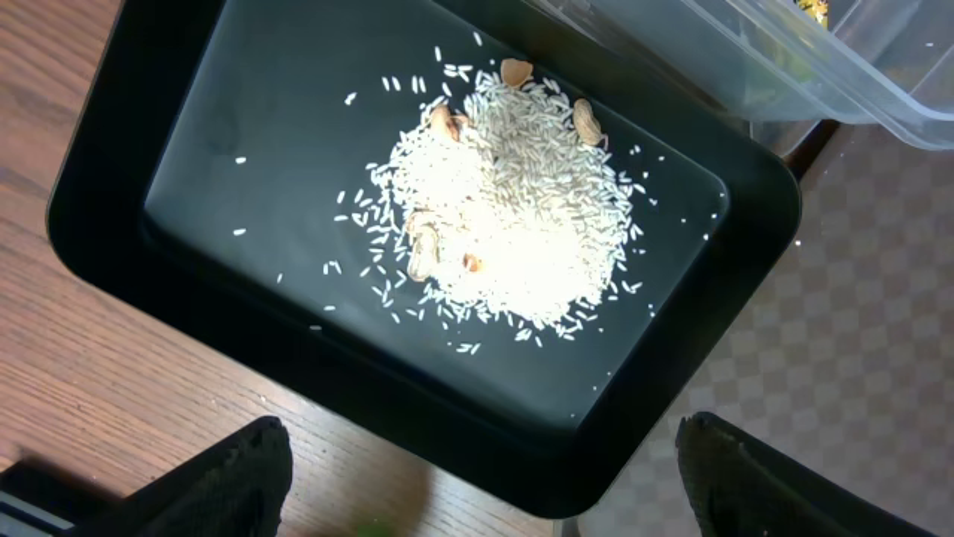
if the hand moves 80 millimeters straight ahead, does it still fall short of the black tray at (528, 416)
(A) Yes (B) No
(A)
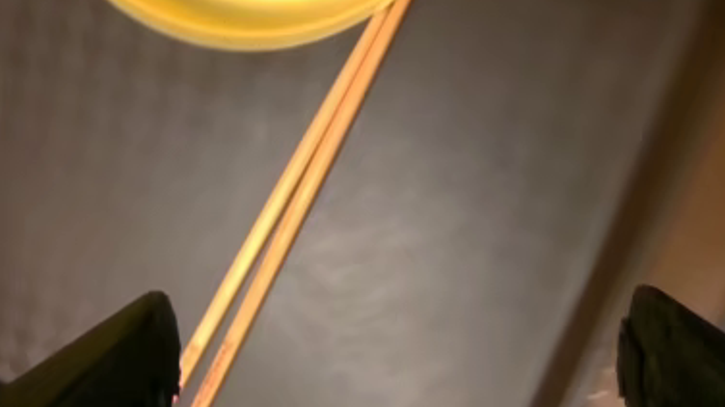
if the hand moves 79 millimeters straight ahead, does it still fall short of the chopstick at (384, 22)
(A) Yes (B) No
(A)
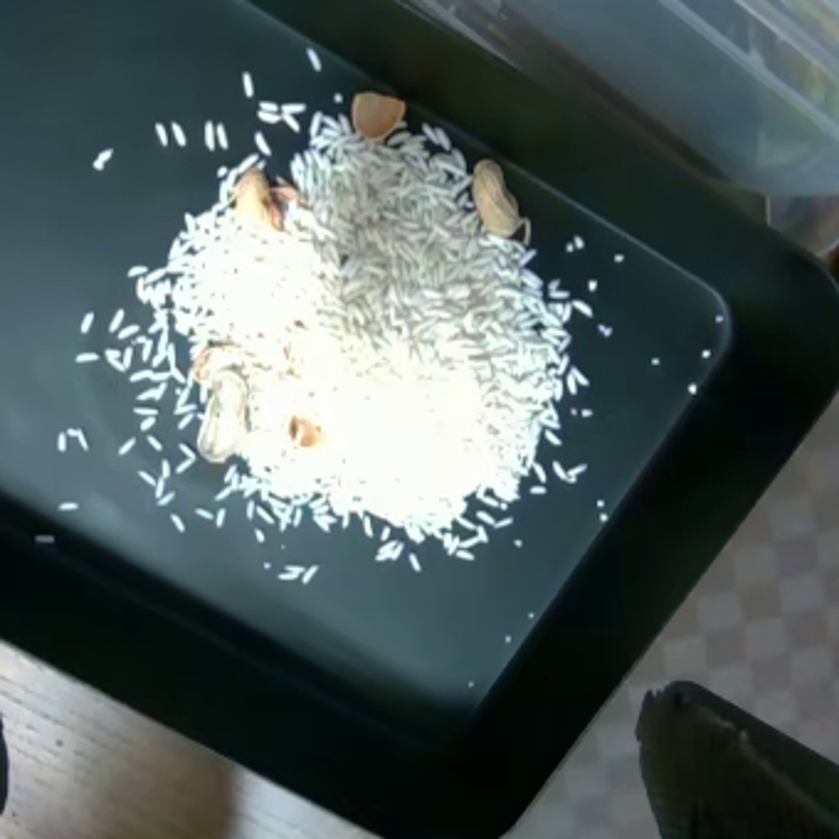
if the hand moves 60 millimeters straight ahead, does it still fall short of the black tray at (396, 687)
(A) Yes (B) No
(A)
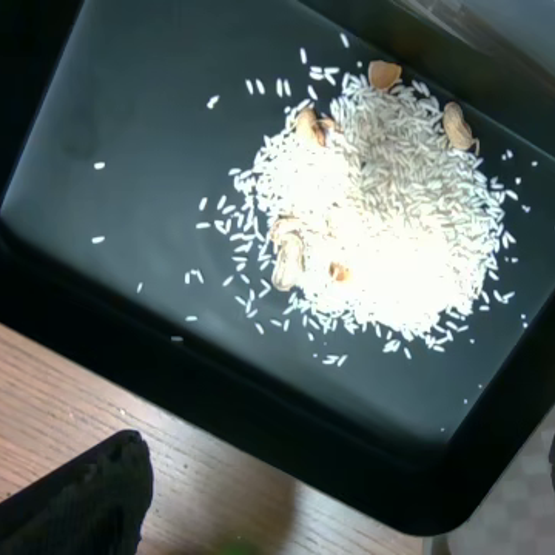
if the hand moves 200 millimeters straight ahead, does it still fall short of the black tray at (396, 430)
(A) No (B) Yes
(A)
